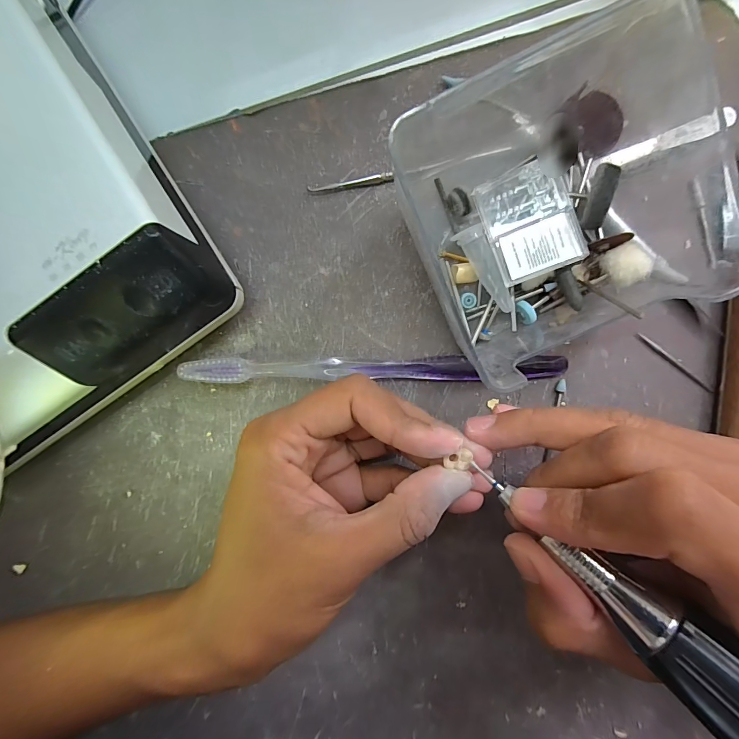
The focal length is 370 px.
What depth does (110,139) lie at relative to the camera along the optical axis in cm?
14.5

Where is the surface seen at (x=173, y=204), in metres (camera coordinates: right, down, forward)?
(-0.086, -0.072, 0.162)

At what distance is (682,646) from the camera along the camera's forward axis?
97 mm

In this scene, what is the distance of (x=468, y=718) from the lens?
0.604 ft

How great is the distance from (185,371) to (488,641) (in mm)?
202

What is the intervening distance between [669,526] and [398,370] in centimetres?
12.1

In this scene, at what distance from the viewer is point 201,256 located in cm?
15.8

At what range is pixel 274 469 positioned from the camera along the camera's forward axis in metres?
0.136

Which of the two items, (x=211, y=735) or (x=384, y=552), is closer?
(x=384, y=552)

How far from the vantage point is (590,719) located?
0.178 m

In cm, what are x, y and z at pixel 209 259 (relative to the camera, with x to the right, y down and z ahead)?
(-7.2, -5.0, 16.6)

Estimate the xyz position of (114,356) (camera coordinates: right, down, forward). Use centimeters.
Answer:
(-10.8, -0.6, 15.7)

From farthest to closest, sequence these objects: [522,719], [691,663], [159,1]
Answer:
1. [159,1]
2. [522,719]
3. [691,663]

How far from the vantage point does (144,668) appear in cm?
13.9

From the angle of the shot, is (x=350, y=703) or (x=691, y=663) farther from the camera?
(x=350, y=703)

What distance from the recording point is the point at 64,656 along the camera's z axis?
0.150 metres

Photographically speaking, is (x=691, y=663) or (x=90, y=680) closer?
(x=691, y=663)

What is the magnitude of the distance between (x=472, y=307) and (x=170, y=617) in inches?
7.27

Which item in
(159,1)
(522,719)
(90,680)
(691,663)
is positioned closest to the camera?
(691,663)

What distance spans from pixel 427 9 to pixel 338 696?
372 millimetres

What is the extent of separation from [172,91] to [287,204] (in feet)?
0.294

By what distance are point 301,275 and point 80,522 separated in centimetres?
18.4

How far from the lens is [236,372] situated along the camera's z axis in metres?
0.183
